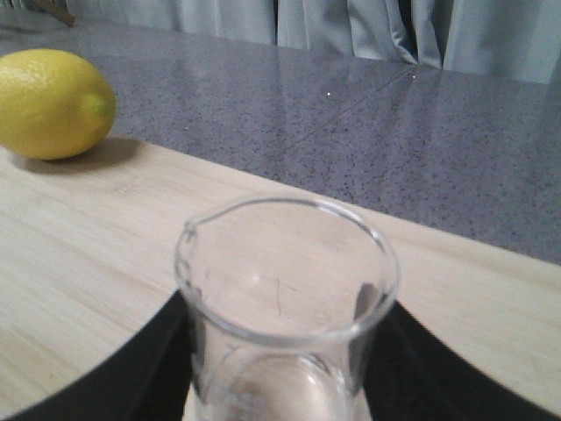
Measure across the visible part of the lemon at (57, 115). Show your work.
Real size ≈ 6.2 cm
Edge pixels: (57, 50), (57, 158)
Size in pixels = 158 − 50 = 108 px
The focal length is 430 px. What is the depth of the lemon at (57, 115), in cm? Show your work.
Distance from the camera = focal length × real size / size in pixels = 430 × 6.2 / 108 = 24.7 cm
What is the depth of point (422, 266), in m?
0.18
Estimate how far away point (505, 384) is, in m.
0.13
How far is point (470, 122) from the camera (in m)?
0.35
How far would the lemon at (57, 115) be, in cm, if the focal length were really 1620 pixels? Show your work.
Distance from the camera = focal length × real size / size in pixels = 1620 × 6.2 / 108 = 93.0 cm
